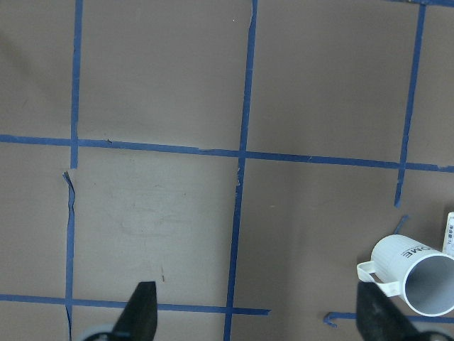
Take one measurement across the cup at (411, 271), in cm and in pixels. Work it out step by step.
Physical size ≈ 7.8 cm
Edge pixels: (401, 297), (424, 244)
Size in pixels = √((424 - 401)² + (297 - 244)²) = 58 px
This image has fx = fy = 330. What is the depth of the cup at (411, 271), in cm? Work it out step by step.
Distance from the camera = focal length × physical size / size in pixels = 330 × 7.8 / 58 = 44.4 cm
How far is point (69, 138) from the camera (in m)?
0.472
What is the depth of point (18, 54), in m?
0.458
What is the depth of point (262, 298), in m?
0.506
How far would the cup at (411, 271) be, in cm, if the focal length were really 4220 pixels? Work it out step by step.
Distance from the camera = focal length × physical size / size in pixels = 4220 × 7.8 / 58 = 567.5 cm
